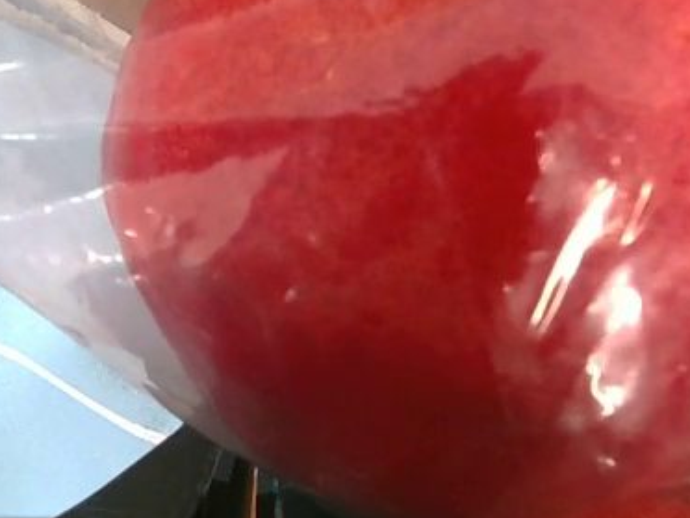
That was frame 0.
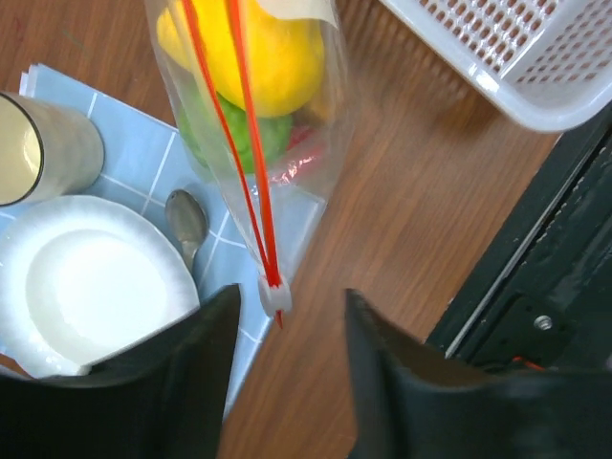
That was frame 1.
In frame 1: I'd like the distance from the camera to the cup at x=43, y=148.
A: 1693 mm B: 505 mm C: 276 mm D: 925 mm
C
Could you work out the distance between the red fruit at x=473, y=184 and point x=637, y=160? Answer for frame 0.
19 mm
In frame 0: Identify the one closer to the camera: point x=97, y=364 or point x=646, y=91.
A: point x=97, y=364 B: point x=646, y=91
B
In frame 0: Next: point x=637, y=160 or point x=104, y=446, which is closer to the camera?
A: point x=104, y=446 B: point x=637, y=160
B
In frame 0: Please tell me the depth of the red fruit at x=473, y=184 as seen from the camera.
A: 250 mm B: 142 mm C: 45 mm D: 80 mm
D
